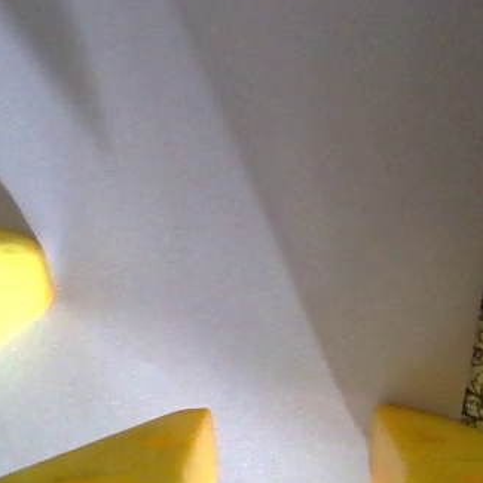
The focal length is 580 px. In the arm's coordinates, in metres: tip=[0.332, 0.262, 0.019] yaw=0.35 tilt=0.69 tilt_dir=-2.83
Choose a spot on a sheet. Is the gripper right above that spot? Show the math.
Sheet: pixel (253, 141)
Spot straight below the gripper: (296, 432)
Offset right in the picture ≈ -0.010 m
Offset up in the picture ≈ 0.046 m
Picture right, in the arm's axes = (cos(yaw), sin(yaw)) = (cos(0.35), sin(0.35)) = (0.939, 0.343)
Picture up, in the arm's axes = (-sin(yaw), cos(yaw)) = (-0.343, 0.939)
Move = offset right · picture right + offset up · picture up = -0.010 · (0.939, 0.343) + 0.046 · (-0.343, 0.939) = (-0.025, 0.040) m
Goal = tip + move = (0.332, 0.262) + (-0.025, 0.040) = (0.307, 0.302) m
Length of the move = √((-0.025)² + 0.040²) = 0.047 m
Lined up (within 0.02 m)? 0.047 ≥ 0.02, so no
